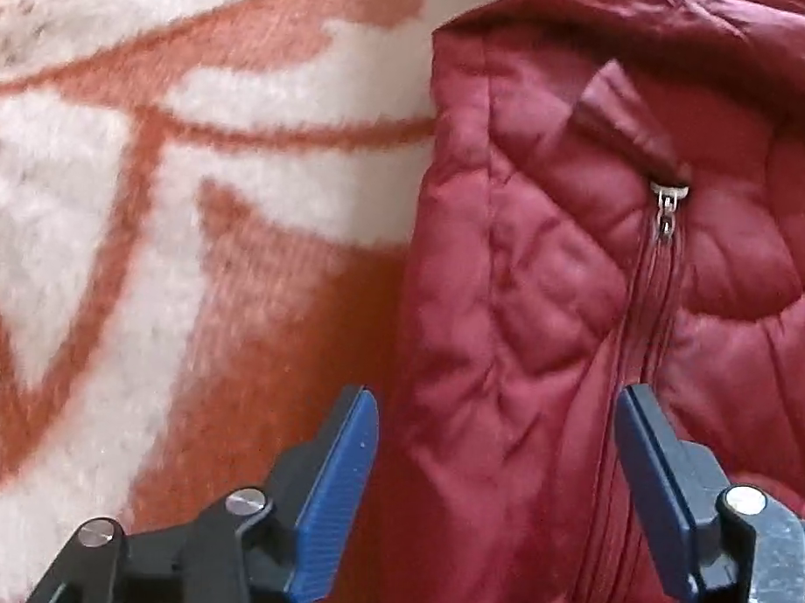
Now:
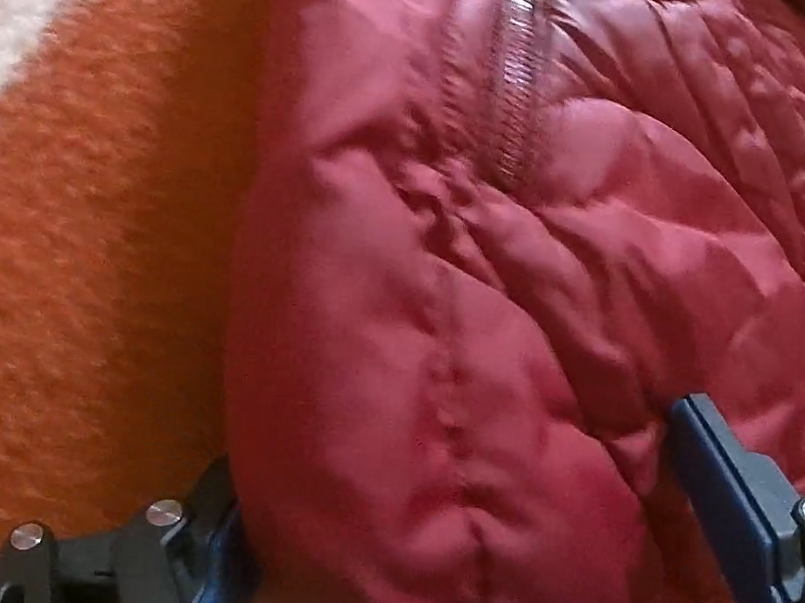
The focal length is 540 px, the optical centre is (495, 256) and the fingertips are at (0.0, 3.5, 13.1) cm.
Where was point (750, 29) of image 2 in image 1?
out of view
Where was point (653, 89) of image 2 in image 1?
[756, 447]
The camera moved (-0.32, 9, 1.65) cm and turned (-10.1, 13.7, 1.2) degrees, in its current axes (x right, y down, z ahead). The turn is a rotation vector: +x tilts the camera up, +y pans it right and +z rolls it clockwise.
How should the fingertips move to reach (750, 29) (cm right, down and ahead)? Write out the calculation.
In image 1: out of view, so can't triangulate
Estimated depth ≈ 23.2 cm
Right of the camera ≈ 12.8 cm
Down from the camera ≈ -11.5 cm
From the fingertips = (right, down, depth) − fingertips = (12.8, -11.5, 23.2) − (0.0, 3.5, 13.1) = (12.8, -15.0, 10.1) cm
Is that point where the fingertips would close? no
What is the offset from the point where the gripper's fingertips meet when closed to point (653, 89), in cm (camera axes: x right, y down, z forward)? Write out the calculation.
In image 1: (756, 447)
Lens distortion: too large to triangulate
Estimated depth ≈ 16.5 cm
Right of the camera ≈ 5.2 cm
Down from the camera ≈ -5.5 cm
From the fingertips = (right, down, depth) − fingertips = (5.2, -5.5, 16.5) − (0.0, 3.5, 13.1) = (5.2, -9.0, 3.4) cm
Is that point where the fingertips would close? no
